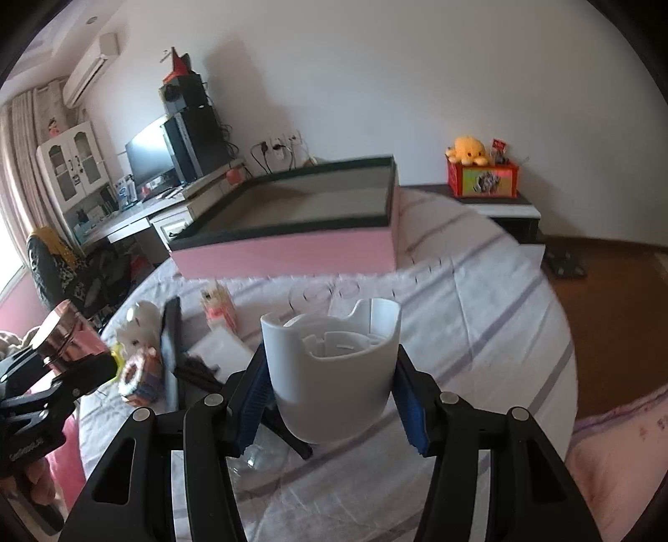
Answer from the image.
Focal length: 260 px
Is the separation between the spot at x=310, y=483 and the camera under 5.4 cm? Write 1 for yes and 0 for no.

0

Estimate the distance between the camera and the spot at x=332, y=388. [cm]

8 cm

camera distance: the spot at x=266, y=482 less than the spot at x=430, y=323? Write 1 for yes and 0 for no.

1

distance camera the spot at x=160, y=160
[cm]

120 cm

